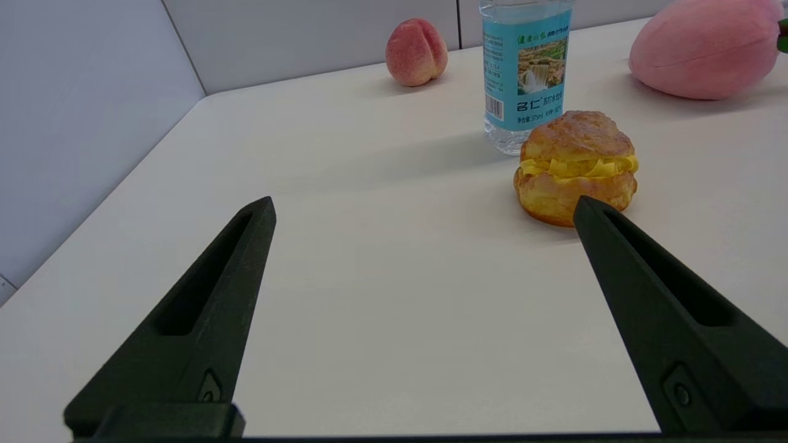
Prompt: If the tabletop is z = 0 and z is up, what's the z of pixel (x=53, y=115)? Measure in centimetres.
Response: 8.5

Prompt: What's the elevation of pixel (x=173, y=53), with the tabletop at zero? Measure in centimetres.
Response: 7.2

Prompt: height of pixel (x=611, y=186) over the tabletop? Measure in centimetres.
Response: 2.8

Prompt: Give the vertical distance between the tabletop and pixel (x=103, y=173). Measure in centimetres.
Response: 1.8

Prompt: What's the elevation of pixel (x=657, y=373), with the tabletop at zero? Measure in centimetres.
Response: 9.9

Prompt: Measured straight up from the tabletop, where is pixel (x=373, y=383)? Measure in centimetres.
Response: 0.0

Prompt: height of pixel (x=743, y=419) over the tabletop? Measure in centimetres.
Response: 11.2

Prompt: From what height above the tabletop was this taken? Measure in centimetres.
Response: 18.3

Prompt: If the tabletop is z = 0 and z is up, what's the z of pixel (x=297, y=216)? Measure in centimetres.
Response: 0.0

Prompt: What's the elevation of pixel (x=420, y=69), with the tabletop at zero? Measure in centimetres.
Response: 2.5

